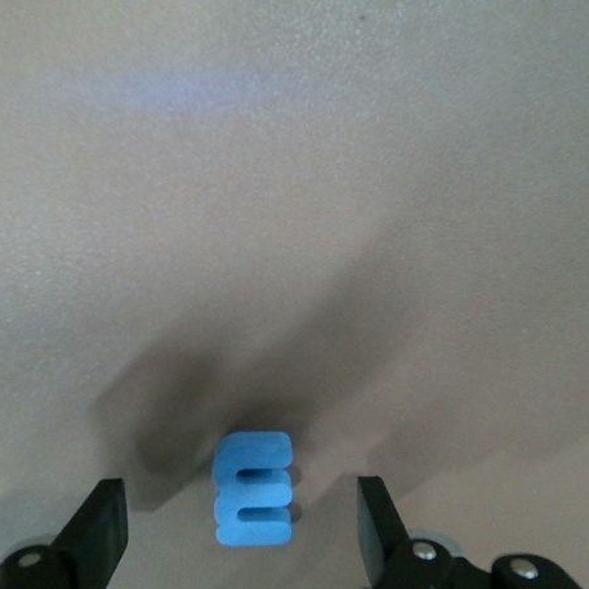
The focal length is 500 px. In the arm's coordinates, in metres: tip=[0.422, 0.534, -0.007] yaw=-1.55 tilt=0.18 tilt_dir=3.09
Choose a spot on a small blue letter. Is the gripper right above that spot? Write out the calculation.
Small blue letter: pixel (253, 487)
Spot straight below the gripper: (242, 492)
Offset right in the picture ≈ 0.004 m
Offset up in the picture ≈ 0.010 m
Picture right, in the arm's axes = (cos(yaw), sin(yaw)) = (cos(-1.55), sin(-1.55)) = (0.021, -1.000)
Picture up, in the arm's axes = (-sin(yaw), cos(yaw)) = (1.000, 0.021)
Move = offset right × picture right + offset up × picture up = 0.004 × (0.021, -1.000) + 0.010 × (1.000, 0.021) = (0.010, -0.004) m
Target = tip + move = (0.422, 0.534) + (0.010, -0.004) = (0.432, 0.530) m
Length of the move = √(0.010² + (-0.004)²) = 0.011 m
Lined up (within 0.02 m)? 0.011 < 0.02, so yes
